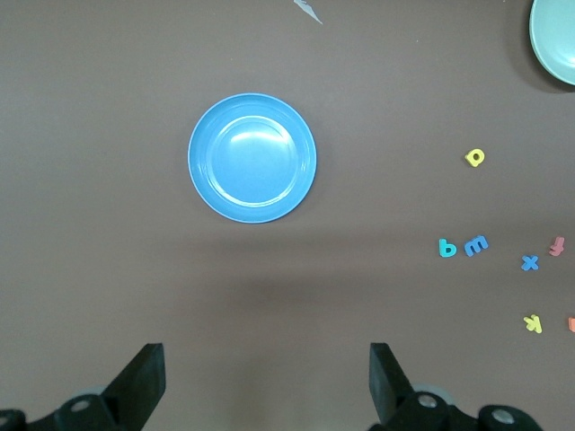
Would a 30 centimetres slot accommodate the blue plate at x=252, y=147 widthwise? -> yes
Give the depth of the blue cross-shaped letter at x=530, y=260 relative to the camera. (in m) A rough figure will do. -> approx. 0.58 metres
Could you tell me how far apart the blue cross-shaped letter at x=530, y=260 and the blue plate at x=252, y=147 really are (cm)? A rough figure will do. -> approx. 50 centimetres
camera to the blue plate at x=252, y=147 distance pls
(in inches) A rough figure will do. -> approx. 22 inches
